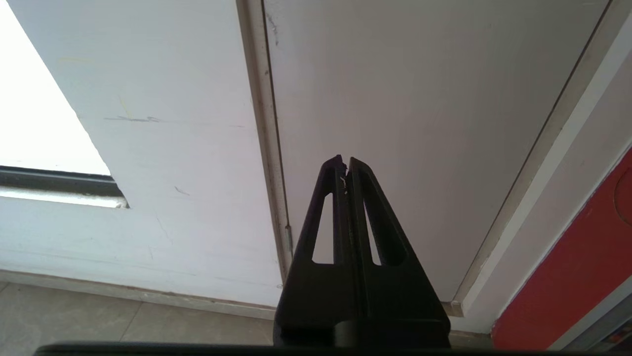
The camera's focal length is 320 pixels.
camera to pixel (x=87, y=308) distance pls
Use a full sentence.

In this image, the depth of pixel (x=87, y=308) is roughly 116.9 centimetres.

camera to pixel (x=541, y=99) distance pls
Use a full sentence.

In this image, the depth of pixel (x=541, y=99) is roughly 54.6 centimetres.

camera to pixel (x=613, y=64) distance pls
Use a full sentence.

In this image, the depth of pixel (x=613, y=64) is roughly 47.5 centimetres.

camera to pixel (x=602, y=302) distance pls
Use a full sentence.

In this image, the depth of pixel (x=602, y=302) is roughly 55.8 centimetres.

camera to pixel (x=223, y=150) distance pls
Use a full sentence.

In this image, the depth of pixel (x=223, y=150) is roughly 68.2 centimetres.

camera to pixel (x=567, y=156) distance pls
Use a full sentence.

In this image, the depth of pixel (x=567, y=156) is roughly 56.8 centimetres.

